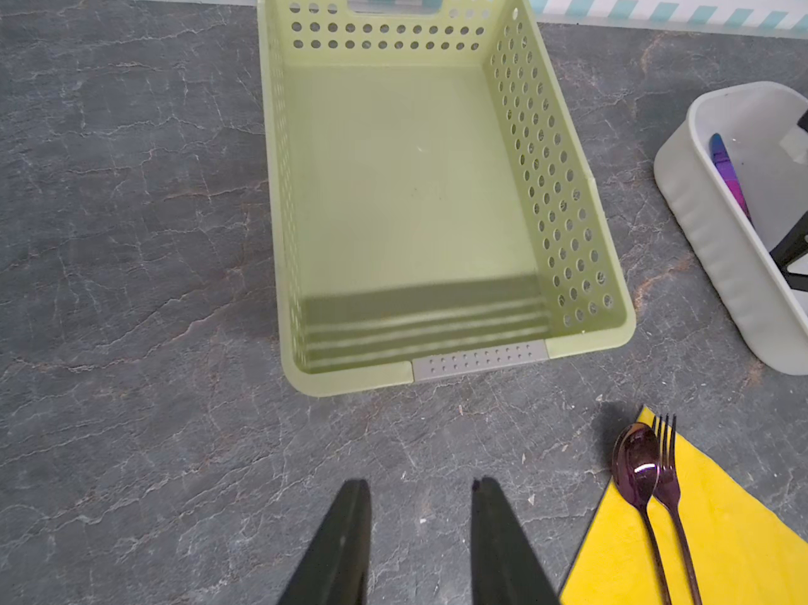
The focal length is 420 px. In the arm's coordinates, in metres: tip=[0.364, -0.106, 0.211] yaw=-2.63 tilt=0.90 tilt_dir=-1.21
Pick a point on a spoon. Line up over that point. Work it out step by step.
Spoon: at (636, 455)
Going straight down, the gripper lands at: (357, 480)
Error right in the picture ≈ 0.191 m
Error up in the picture ≈ 0.012 m
Picture right, in the arm's axes = (cos(yaw), sin(yaw)) = (cos(-2.63), sin(-2.63)) = (-0.872, -0.490)
Picture up, in the arm's axes = (-sin(yaw), cos(yaw)) = (0.490, -0.872)
Move = error right · picture right + error up · picture up = 0.191 · (-0.872, -0.490) + 0.012 · (0.490, -0.872) = (-0.161, -0.104) m
New position = tip + move = (0.364, -0.106) + (-0.161, -0.104) = (0.203, -0.210) m
Length of the move = √((-0.161)² + (-0.104)²) = 0.192 m
Already lined up (within 0.02 m)? 0.192 ≥ 0.02, so no
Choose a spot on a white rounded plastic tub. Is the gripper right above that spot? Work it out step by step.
White rounded plastic tub: at (804, 332)
Going straight down, the gripper lands at: (357, 480)
Error right in the picture ≈ 0.318 m
Error up in the picture ≈ 0.089 m
Picture right, in the arm's axes = (cos(yaw), sin(yaw)) = (cos(-2.63), sin(-2.63)) = (-0.872, -0.490)
Picture up, in the arm's axes = (-sin(yaw), cos(yaw)) = (0.490, -0.872)
Move = error right · picture right + error up · picture up = 0.318 · (-0.872, -0.490) + 0.089 · (0.490, -0.872) = (-0.234, -0.233) m
New position = tip + move = (0.364, -0.106) + (-0.234, -0.233) = (0.130, -0.339) m
Length of the move = √((-0.234)² + (-0.233)²) = 0.330 m
Lined up (within 0.02 m)? 0.330 ≥ 0.02, so no
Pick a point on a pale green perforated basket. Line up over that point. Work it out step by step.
Pale green perforated basket: at (442, 246)
Going straight down, the gripper lands at: (357, 480)
Error right in the picture ≈ 0.060 m
Error up in the picture ≈ 0.160 m
Picture right, in the arm's axes = (cos(yaw), sin(yaw)) = (cos(-2.63), sin(-2.63)) = (-0.872, -0.490)
Picture up, in the arm's axes = (-sin(yaw), cos(yaw)) = (0.490, -0.872)
Move = error right · picture right + error up · picture up = 0.060 · (-0.872, -0.490) + 0.160 · (0.490, -0.872) = (0.026, -0.169) m
New position = tip + move = (0.364, -0.106) + (0.026, -0.169) = (0.390, -0.275) m
Length of the move = √(0.026² + (-0.169)²) = 0.171 m
Already lined up (within 0.02 m)? 0.171 ≥ 0.02, so no
